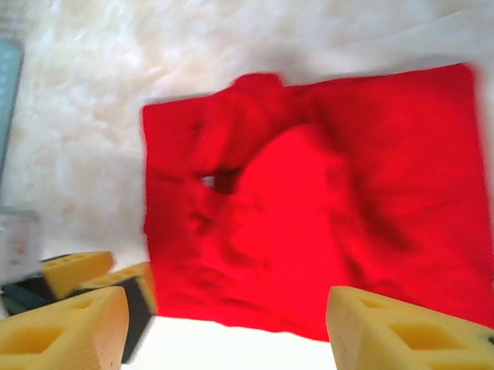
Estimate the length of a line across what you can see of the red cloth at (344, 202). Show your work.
Actual size: about 29.1 cm
Endpoints: (146, 216), (486, 193)
Apparent size = sqrt((486 - 146)^2 + (216 - 193)^2) = 341 px
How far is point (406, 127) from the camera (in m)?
0.266
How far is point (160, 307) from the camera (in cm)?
33.6
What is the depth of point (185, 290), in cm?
32.7
